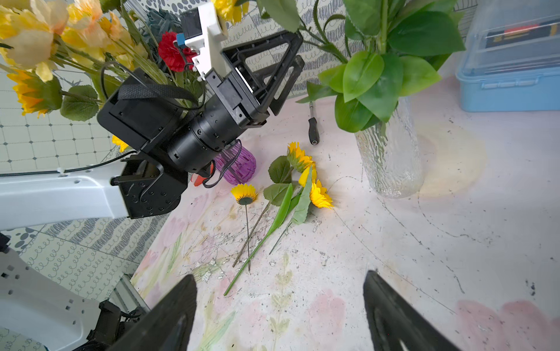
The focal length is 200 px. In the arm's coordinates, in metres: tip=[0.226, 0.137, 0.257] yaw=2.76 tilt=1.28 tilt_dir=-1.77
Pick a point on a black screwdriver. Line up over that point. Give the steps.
Black screwdriver: at (313, 129)
Where the gripper would land: (378, 340)
Offset right in the image ≈ -0.026 m
Offset up in the image ≈ 0.397 m
Image right, in the arm's axes = (cos(yaw), sin(yaw)) = (cos(2.76), sin(2.76)) = (-0.928, 0.372)
Image up, in the arm's axes = (-sin(yaw), cos(yaw)) = (-0.372, -0.928)
Move = offset right × image right + offset up × image up = -0.026 × (-0.928, 0.372) + 0.397 × (-0.372, -0.928) = (-0.124, -0.378) m
Goal = tip + move = (0.226, 0.137) + (-0.124, -0.378) = (0.102, -0.241) m
Length of the move = √((-0.124)² + (-0.378)²) = 0.398 m
Lined up before moving (within 0.02 m)? 0.398 ≥ 0.02, so no
